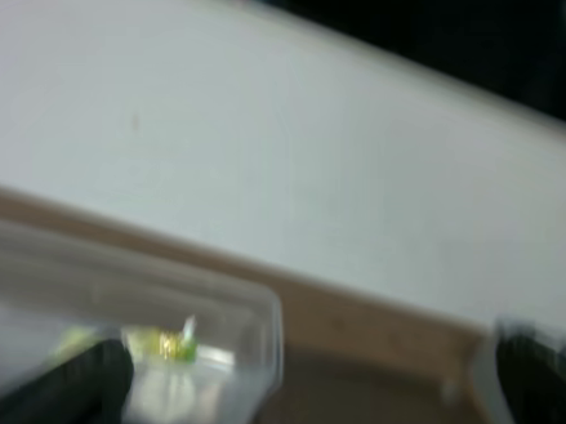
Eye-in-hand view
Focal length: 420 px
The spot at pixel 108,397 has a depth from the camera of 0.086 meters.
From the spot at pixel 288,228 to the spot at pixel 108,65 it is 0.356 meters.
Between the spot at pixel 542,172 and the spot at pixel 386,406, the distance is 0.445 meters.
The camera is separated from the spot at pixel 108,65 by 0.600 meters.
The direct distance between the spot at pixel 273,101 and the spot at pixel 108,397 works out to 0.563 meters.
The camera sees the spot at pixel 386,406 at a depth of 0.495 meters.
